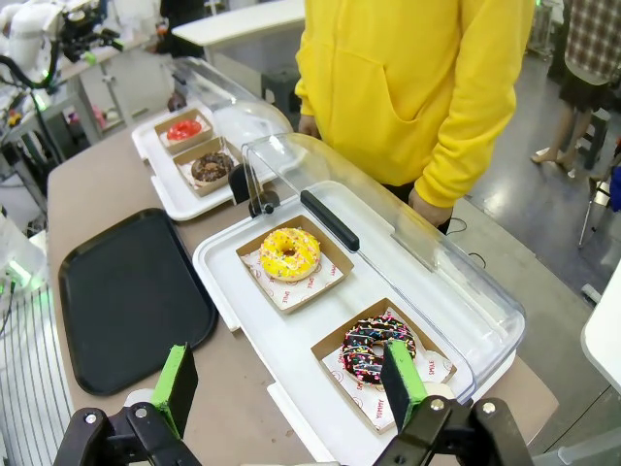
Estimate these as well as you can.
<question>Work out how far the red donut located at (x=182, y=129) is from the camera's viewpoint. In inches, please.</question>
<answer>32.6 in</answer>
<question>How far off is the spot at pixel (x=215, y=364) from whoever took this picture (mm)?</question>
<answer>458 mm</answer>
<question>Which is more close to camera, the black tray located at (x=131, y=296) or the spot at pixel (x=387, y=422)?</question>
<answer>the spot at pixel (x=387, y=422)</answer>
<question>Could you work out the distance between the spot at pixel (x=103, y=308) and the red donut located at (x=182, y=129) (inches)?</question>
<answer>19.7 in</answer>
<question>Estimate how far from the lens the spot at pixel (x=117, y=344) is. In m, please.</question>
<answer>0.484 m</answer>
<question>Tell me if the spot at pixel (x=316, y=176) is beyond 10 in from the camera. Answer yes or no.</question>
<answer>yes</answer>
